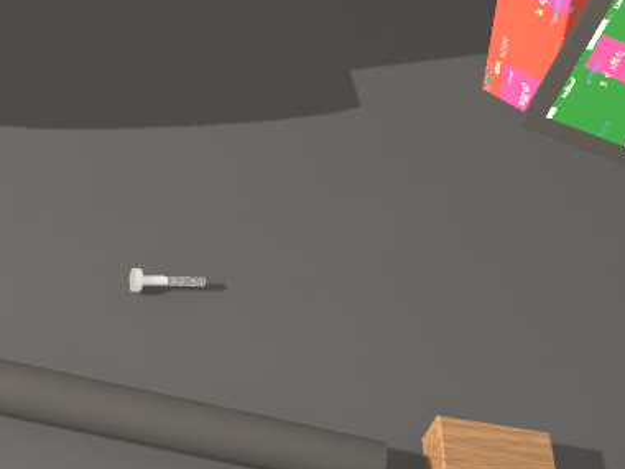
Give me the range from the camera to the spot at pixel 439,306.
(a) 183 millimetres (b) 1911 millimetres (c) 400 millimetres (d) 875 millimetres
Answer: d
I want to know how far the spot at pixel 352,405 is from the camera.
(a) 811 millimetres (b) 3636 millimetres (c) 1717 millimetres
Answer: a
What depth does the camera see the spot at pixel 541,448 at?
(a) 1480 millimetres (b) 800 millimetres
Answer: b
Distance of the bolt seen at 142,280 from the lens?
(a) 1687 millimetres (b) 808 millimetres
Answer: b
